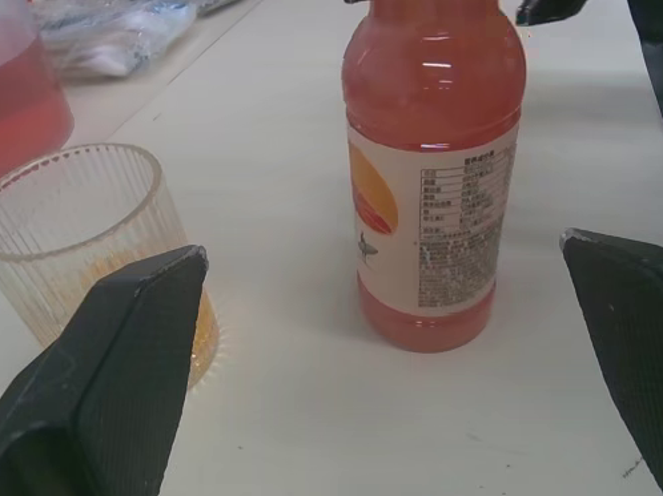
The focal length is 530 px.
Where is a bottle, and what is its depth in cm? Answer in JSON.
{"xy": [436, 64], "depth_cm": 16.4}
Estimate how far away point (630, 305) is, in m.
0.08
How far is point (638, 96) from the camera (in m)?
0.37
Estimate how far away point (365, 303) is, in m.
0.24
